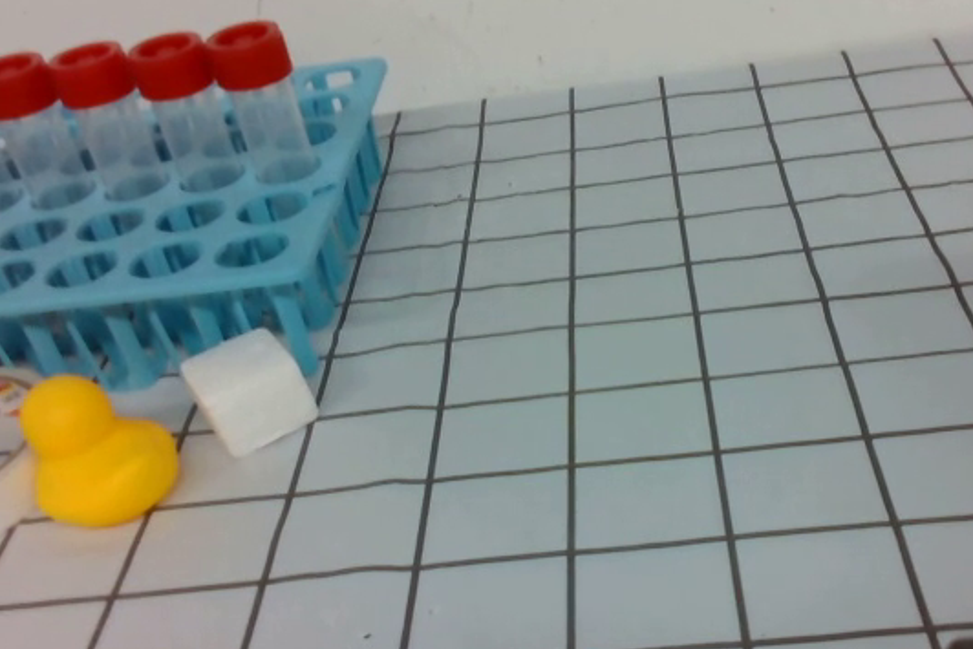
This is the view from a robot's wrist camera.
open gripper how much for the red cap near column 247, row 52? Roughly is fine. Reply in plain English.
1 in or so.
